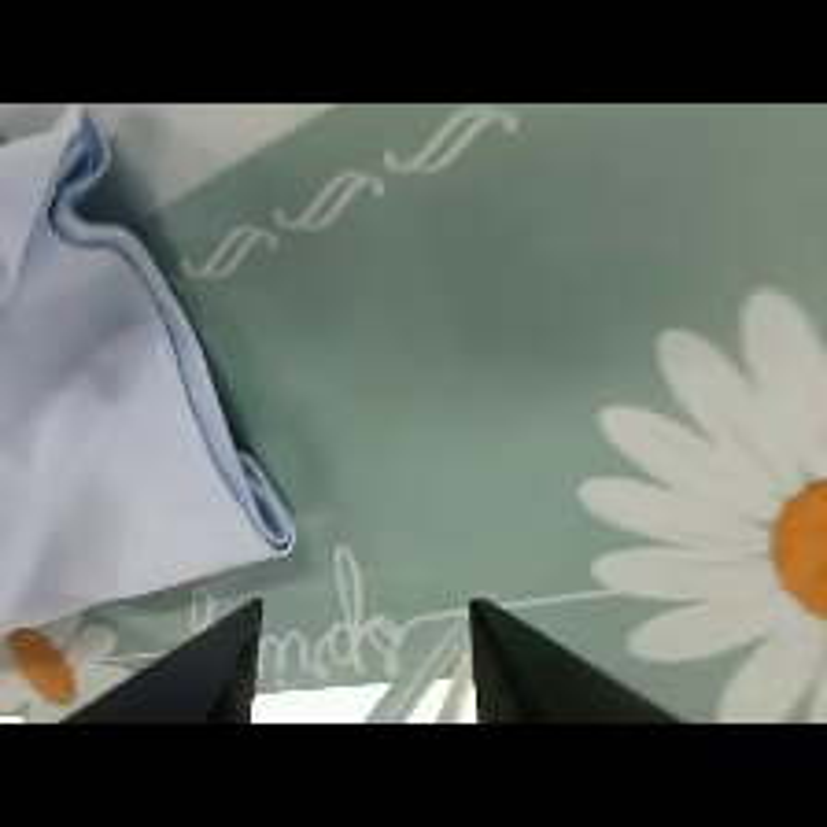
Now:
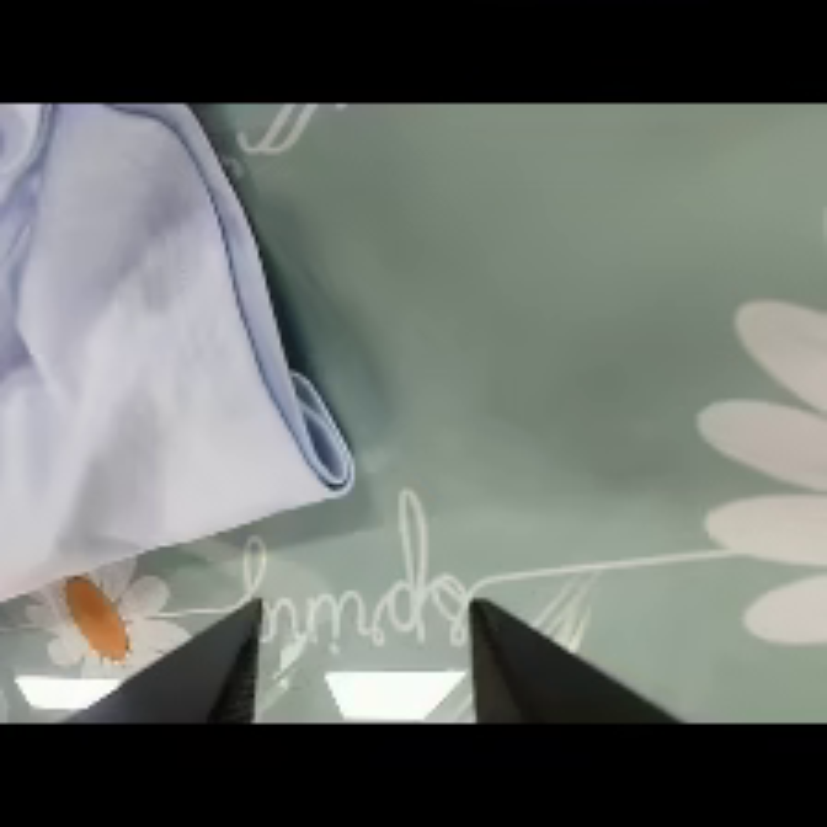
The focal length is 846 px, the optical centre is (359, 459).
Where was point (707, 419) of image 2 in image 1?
[585, 491]
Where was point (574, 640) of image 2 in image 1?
hidden
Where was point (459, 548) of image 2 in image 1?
[390, 594]
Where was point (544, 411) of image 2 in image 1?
[458, 484]
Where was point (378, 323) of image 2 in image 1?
[312, 411]
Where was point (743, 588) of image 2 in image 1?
[621, 619]
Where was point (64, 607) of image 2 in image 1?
[7, 656]
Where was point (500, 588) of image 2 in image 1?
[428, 626]
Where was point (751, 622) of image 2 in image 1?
[633, 645]
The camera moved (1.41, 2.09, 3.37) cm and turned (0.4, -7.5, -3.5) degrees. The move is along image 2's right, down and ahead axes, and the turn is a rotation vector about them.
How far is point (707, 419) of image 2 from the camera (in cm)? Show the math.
In image 1: (585, 491)
Lens distortion: small
Corrected for the turn = (585, 491) rotated by (-0.4, 7.5, 3.5) degrees = (706, 516)
Disparity in y = 516 - 419 = 97 px
Pixels from centre = 516 - 459 = 57 px
Depth = (focal length * move down - pixels from centre * move ahead) / disparity = (846 * 2.09 - 57 * 3.37) / 97 = (1768.14 - 192.09) / 97 = 1576.05 / 97 = 16.2 cm
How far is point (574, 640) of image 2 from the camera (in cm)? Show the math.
In image 1: hidden, so can't triangulate
Estimated depth ~ 20.5 cm
